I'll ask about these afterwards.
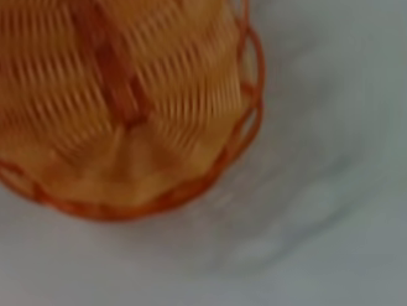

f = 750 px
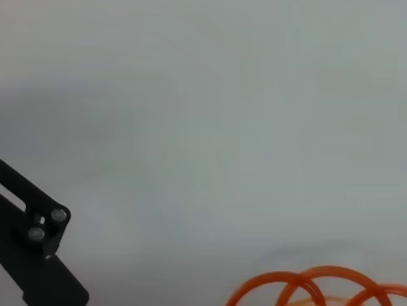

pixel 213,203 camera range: 36.1 centimetres
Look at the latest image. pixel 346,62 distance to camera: 42.6 centimetres
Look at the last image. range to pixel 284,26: 44.9 centimetres
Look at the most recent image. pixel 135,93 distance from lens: 41.3 centimetres
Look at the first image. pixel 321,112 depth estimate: 31.3 centimetres
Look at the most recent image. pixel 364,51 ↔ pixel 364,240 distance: 13.5 centimetres
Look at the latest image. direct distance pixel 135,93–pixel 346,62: 12.2 centimetres
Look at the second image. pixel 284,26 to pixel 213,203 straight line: 14.0 centimetres
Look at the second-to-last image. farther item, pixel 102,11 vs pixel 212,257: pixel 102,11
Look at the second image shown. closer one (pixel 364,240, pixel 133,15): pixel 364,240
